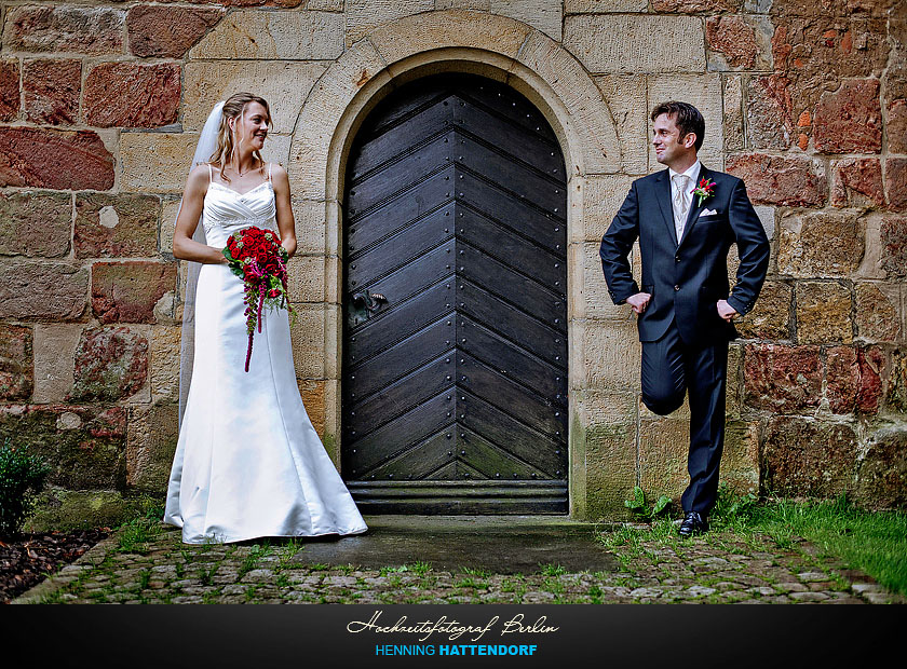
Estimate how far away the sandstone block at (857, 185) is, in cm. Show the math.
Endpoints: (830, 187), (883, 187)
True size ≈ 29.7 cm
Size in the image = 883 - 830 = 53 px
Focal length ≈ 860 px
Distance = focal length · true size / size in the image = 860 · 29.7 / 53 = 481.9 cm
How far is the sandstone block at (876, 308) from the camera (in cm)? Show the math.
Endpoints: (876, 283), (876, 341)
True size ≈ 32.6 cm
Size in the image = 341 - 283 = 58 px
Distance = focal length · true size / size in the image = 860 · 32.6 / 58 = 483.4 cm
